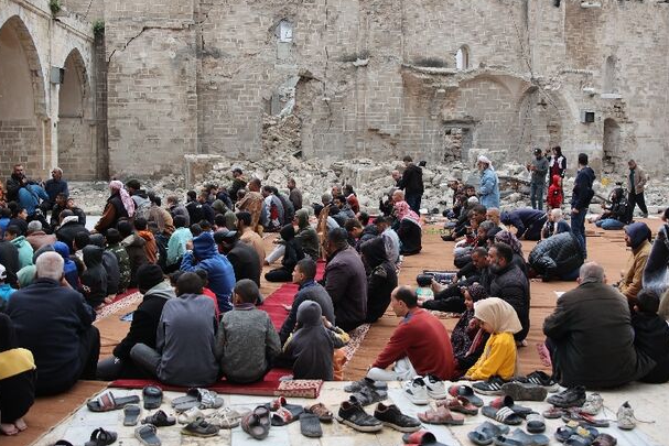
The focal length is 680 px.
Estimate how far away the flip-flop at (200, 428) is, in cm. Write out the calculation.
Opposite edges: (184, 425), (220, 429)
Real size across the view ≈ 22.3 cm
Size in the image = sqrt((220 - 184)^2 + (429 - 425)^2) = 36 px
Distance from the camera = focal length * real size / size in the image = 680 * 22.3 / 36 = 421.2 cm
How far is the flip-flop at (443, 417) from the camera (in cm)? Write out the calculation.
Opposite edges: (417, 414), (464, 418)
Real size across the view ≈ 30.1 cm
Size in the image = sqrt((464 - 417)^2 + (418 - 414)^2) = 47 px
Distance from the camera = focal length * real size / size in the image = 680 * 30.1 / 47 = 435.5 cm
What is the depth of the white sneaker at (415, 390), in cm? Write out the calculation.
Opposite edges: (412, 379), (424, 405)
Real size across the view ≈ 20.3 cm
Size in the image = sqrt((424 - 412)^2 + (405 - 379)^2) = 29 px
Distance from the camera = focal length * real size / size in the image = 680 * 20.3 / 29 = 476.0 cm
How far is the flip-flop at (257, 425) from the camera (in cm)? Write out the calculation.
Opposite edges: (260, 405), (260, 440)
Real size across the view ≈ 21.5 cm
Size in the image = 440 - 405 = 35 px
Distance from the camera = focal length * real size / size in the image = 680 * 21.5 / 35 = 417.7 cm
